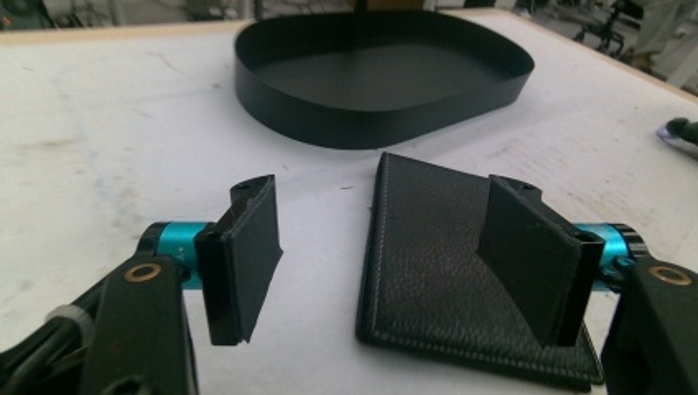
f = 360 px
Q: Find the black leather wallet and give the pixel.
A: (460,272)
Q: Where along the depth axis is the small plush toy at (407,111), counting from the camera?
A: I can't tell, because I don't see any small plush toy.
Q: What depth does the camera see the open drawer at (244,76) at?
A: No open drawer in view, so I can't say.
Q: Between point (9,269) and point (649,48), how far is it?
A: Looks like 322.5 cm.
